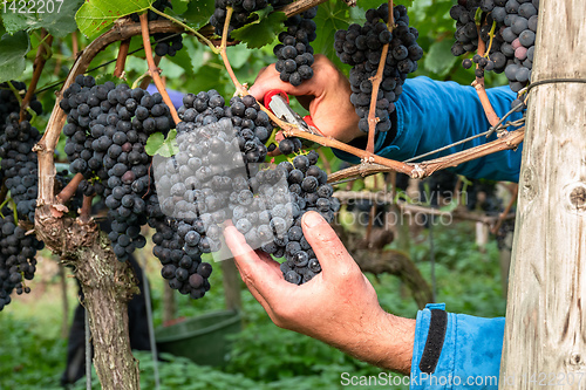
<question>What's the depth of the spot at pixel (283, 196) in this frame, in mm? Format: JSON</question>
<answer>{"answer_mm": 679}</answer>
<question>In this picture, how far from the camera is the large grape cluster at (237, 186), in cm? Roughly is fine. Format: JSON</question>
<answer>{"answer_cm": 69}</answer>
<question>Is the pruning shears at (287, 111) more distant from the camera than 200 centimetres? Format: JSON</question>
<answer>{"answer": false}</answer>
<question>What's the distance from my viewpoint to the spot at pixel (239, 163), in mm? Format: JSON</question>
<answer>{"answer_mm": 683}</answer>
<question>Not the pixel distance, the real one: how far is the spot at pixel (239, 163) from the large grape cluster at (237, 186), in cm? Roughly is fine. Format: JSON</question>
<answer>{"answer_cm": 2}</answer>
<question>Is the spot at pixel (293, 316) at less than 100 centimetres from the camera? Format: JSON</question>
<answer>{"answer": true}</answer>
